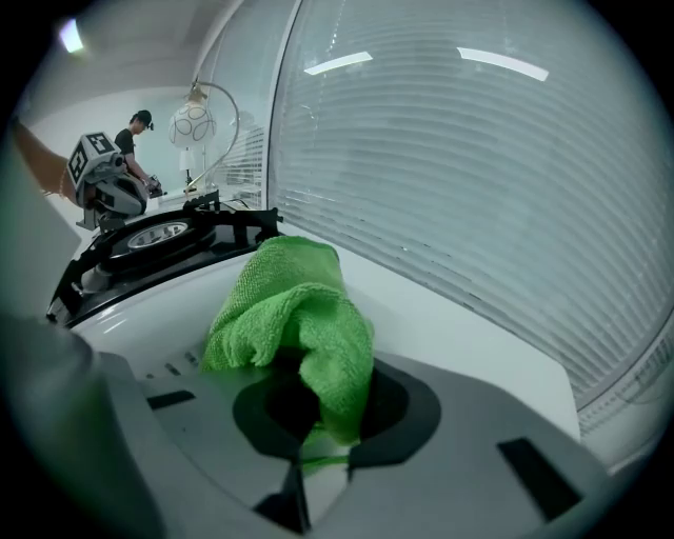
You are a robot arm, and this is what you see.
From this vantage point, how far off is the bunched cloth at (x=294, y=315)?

8.2 cm

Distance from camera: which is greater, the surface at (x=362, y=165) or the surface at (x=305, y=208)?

the surface at (x=305, y=208)

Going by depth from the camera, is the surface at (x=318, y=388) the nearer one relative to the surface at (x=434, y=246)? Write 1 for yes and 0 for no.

1

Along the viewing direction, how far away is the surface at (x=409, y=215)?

25.6 cm

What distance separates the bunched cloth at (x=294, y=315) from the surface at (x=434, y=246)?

25.3 cm

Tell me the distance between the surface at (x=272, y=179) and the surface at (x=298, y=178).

12.2 cm

